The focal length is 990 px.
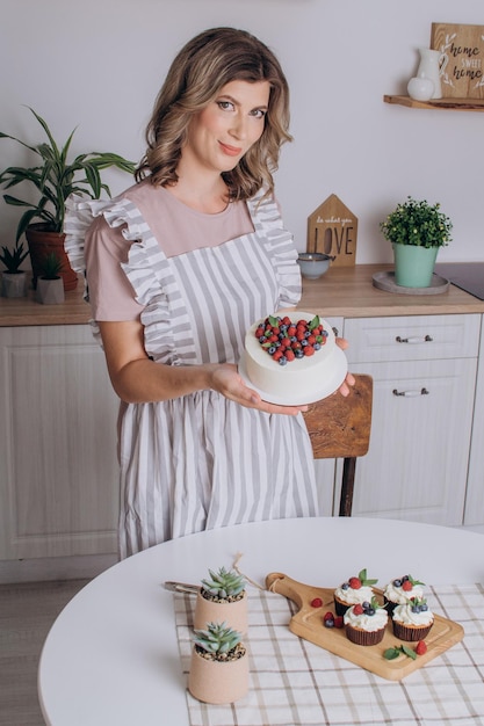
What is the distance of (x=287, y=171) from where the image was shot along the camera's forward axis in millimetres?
3357

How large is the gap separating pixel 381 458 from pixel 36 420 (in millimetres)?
1099

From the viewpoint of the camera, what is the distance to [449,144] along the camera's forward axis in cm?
347

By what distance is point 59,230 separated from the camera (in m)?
2.99

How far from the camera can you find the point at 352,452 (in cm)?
219

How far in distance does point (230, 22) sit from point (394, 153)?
2.37 ft

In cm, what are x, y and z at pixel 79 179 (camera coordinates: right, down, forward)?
(-53, -60, 320)

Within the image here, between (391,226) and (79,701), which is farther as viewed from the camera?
(391,226)

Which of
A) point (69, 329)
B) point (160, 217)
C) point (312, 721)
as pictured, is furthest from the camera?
point (69, 329)

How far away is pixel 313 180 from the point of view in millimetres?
3393

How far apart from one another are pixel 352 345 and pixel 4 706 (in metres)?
1.42

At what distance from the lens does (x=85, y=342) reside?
9.47 feet

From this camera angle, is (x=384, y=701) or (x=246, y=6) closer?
(x=384, y=701)

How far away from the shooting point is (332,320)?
9.74ft

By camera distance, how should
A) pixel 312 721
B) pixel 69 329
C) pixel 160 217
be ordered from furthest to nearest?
pixel 69 329 > pixel 160 217 > pixel 312 721

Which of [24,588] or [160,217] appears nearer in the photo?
[160,217]

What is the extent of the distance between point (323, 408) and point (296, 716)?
0.92 meters

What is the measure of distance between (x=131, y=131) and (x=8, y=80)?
0.41 m

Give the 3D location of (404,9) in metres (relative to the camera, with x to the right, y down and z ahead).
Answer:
(0.54, -1.17, 3.29)

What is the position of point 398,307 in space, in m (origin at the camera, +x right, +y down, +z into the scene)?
(0.47, -0.17, 2.99)

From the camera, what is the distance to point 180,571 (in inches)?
64.9

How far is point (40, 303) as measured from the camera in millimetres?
2904

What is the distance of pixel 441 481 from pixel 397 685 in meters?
1.95
